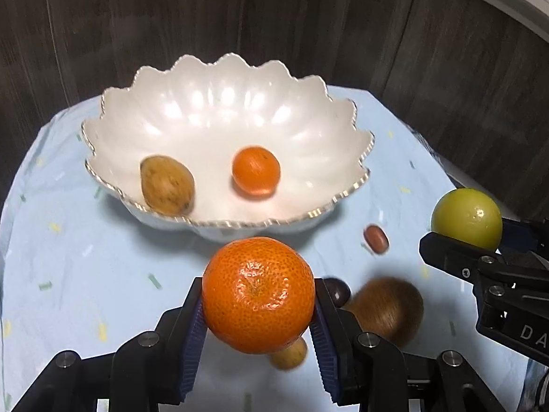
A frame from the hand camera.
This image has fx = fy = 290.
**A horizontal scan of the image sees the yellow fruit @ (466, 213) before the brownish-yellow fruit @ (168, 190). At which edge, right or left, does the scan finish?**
Left.

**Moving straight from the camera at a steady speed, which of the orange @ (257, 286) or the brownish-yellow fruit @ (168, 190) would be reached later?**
The brownish-yellow fruit.

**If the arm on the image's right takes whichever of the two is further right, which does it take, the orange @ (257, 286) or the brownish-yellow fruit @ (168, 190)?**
The orange.

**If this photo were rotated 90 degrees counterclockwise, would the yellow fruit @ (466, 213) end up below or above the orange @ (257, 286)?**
Above.

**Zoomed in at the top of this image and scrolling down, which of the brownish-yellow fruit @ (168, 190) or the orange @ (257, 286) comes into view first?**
The brownish-yellow fruit.

